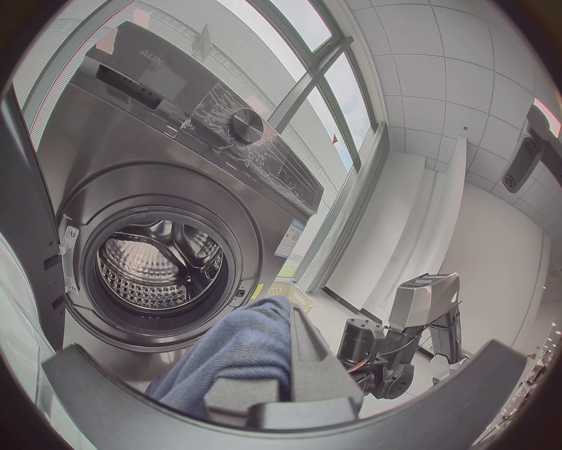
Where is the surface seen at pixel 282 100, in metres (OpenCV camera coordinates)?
(0.014, -1.012, 1.023)

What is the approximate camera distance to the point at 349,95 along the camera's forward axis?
4.472 feet

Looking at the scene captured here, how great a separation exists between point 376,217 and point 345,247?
0.70m

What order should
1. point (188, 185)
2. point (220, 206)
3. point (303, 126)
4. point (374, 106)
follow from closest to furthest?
point (188, 185) < point (220, 206) < point (303, 126) < point (374, 106)

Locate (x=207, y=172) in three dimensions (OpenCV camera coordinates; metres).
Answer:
(-0.116, -0.084, 0.220)

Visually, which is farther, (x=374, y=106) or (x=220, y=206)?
(x=374, y=106)

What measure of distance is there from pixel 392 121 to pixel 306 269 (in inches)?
101.24

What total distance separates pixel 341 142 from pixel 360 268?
1781 mm

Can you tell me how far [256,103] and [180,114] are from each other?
3.520 feet

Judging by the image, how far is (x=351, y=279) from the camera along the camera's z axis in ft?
6.91

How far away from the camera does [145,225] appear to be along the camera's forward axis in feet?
1.29

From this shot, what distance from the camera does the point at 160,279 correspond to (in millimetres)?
446

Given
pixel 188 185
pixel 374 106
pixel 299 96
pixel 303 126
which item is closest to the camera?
pixel 188 185

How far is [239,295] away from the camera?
1.246ft

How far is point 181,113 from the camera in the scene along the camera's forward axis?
0.15m

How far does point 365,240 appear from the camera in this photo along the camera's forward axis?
85.04 inches

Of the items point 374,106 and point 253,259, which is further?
point 374,106

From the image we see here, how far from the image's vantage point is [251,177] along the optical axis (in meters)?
0.27

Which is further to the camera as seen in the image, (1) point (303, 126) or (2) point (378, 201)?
(2) point (378, 201)

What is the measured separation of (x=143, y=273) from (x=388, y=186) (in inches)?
116.81

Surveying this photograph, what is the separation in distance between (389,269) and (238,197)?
2.51 meters

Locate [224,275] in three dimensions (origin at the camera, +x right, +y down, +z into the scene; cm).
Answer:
(-13.7, 12.4, 34.8)

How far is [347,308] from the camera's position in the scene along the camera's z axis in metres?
2.00
